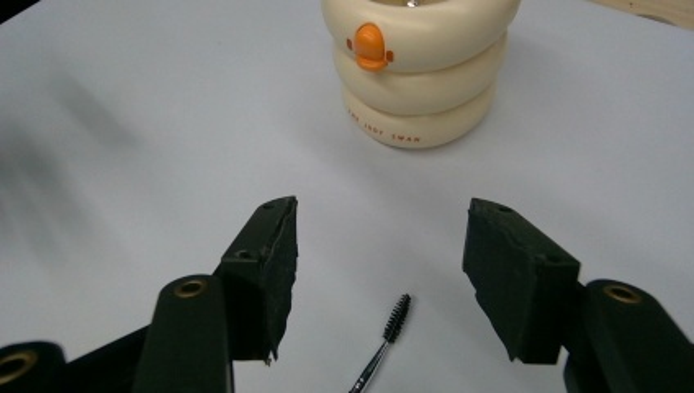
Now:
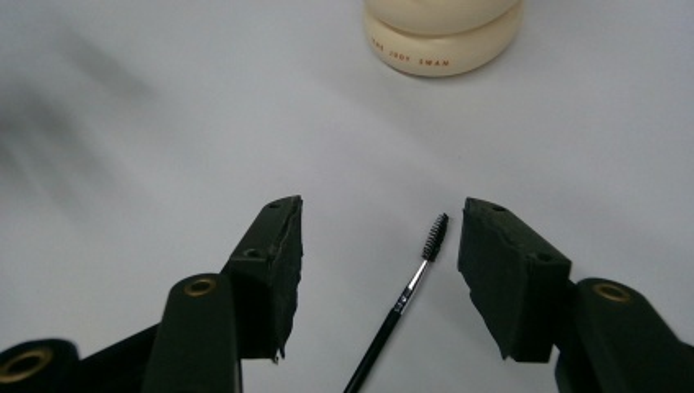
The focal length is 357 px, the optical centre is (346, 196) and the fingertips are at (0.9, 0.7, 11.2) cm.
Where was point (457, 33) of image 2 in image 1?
[430, 113]
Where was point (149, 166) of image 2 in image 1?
[128, 219]
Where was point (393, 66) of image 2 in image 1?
[371, 135]
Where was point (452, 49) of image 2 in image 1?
[425, 126]
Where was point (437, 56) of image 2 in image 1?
[409, 132]
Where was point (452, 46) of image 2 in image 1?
[426, 123]
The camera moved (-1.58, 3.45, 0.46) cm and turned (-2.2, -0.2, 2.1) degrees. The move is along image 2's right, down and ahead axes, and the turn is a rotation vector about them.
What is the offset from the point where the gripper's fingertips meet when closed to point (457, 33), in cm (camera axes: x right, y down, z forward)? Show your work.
In image 1: (430, 113)
Lens distortion: small
With the camera's turn undone = (430, 113) rotated by (2.2, 0.2, -2.1) degrees = (429, 95)
Shift in y = 95 - 33 = 62 px
Pixels from centre = 95 - 196 = -101 px
Depth = (focal length * move down - pixels from centre * move ahead) / shift = (357 * 3.45 - (-101) * 0.46) / 62 = (1231.65 - (-46.46)) / 62 = 1278.11 / 62 = 20.6 cm
Right of the camera = (x - centre x) * depth / focal length = (457 - 346) * 20.6 / 357 = 6.4 cm
Down from the camera = (y - centre y) * depth / focal length = (33 - 196) * 20.6 / 357 = -9.4 cm
From the fingertips = (right, down, depth) - fingertips = (6.4, -9.4, 20.6) - (0.9, 0.7, 11.2) = (5.5, -10.1, 9.4) cm
Would the fingertips close on that exact spot? no
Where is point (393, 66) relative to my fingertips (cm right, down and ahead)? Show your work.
In image 1: (371, 135)
Lens distortion: small
With the camera's turn undone = (371, 135) rotated by (2.2, 0.2, -2.1) degrees = (370, 120)
Shift in y = 120 - 66 = 54 px
Pixels from centre = 120 - 196 = -76 px
Depth = (focal length * move down - pixels from centre * move ahead) / shift = (357 * 3.45 - (-76) * 0.46) / 54 = (1231.65 - (-34.96)) / 54 = 1266.61 / 54 = 23.5 cm
Right of the camera = (x - centre x) * depth / focal length = (393 - 346) * 23.5 / 357 = 3.1 cm
Down from the camera = (y - centre y) * depth / focal length = (66 - 196) * 23.5 / 357 = -8.6 cm
From the fingertips = (right, down, depth) - fingertips = (3.1, -8.6, 23.5) - (0.9, 0.7, 11.2) = (2.2, -9.3, 12.3) cm
Would the fingertips close on that exact spot? no
